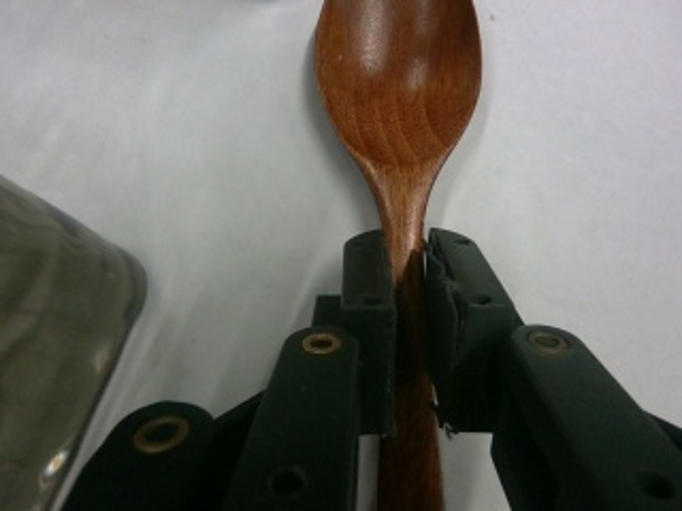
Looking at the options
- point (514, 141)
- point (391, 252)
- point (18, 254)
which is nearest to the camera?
point (18, 254)

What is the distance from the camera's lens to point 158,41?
5.31 inches

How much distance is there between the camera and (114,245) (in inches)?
4.30

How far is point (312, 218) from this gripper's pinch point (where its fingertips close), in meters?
0.028

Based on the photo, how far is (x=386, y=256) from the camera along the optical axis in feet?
0.298

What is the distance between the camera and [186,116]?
12.8 cm

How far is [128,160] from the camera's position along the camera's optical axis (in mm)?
125

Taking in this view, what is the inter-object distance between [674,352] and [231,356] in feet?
0.339

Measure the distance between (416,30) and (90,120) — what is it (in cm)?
9.0

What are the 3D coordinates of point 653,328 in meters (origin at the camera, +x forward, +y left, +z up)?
(0.105, -0.074, -0.017)

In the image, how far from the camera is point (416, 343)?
0.088 meters

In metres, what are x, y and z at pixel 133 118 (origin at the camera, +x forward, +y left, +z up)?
(0.128, 0.056, 0.037)

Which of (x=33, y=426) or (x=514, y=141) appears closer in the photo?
(x=33, y=426)

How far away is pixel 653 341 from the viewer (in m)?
0.104

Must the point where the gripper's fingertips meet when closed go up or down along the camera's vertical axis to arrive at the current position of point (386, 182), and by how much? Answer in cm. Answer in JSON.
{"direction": "up", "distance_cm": 2.4}

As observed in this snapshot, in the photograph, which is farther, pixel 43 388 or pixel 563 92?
pixel 563 92

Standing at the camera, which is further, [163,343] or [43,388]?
[163,343]

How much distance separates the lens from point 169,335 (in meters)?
0.111

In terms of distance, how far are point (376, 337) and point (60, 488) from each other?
78 millimetres

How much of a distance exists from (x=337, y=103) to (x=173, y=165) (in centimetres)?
4.8

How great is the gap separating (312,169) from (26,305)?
0.228 ft

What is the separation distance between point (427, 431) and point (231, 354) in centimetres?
4.9

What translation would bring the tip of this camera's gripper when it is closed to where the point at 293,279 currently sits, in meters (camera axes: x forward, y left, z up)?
(0.000, 0.026, 0.002)

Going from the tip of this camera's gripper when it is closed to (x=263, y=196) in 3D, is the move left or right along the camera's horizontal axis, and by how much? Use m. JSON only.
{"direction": "left", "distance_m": 0.035}

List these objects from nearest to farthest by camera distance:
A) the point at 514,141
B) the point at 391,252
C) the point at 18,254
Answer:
the point at 18,254
the point at 391,252
the point at 514,141

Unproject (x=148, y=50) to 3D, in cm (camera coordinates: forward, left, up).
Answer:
(13.4, 5.5, 5.9)

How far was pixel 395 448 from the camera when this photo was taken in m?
0.084
